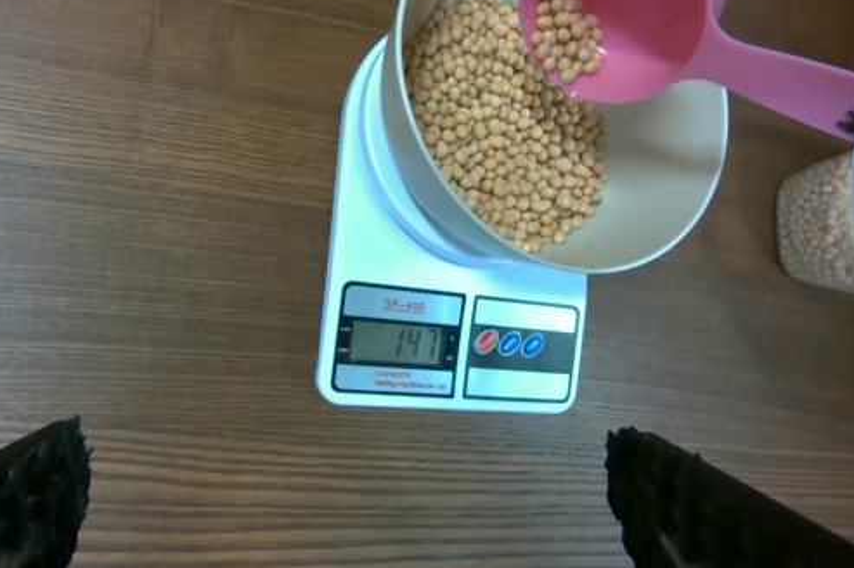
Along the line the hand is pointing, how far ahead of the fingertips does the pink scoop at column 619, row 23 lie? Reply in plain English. For the fingertips to be even with the pink scoop at column 619, row 23, the arm must advance 6.8 inches.
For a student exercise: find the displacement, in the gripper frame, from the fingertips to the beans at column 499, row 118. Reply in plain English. Getting the fingertips onto the beans at column 499, row 118 requires moving 2.7 inches right, 0.5 inches up and 8.2 inches forward.
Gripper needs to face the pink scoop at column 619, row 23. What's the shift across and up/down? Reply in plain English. The horizontal and vertical correction to target the pink scoop at column 619, row 23 is 4.1 inches right and 2.3 inches up.
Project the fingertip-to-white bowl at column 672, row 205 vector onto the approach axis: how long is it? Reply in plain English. The along-axis distance from the fingertips to the white bowl at column 672, row 205 works out to 6.9 inches.
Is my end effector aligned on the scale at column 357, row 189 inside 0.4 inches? nope
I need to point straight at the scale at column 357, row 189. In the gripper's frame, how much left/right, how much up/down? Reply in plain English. The in-plane displacement from the gripper axis to the scale at column 357, row 189 amounts to 0.1 inches left and 0.9 inches down.
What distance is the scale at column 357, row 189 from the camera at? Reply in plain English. The depth of the scale at column 357, row 189 is 11.2 inches.
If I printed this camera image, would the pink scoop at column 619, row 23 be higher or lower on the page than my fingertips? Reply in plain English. The pink scoop at column 619, row 23 is higher in the camera image.
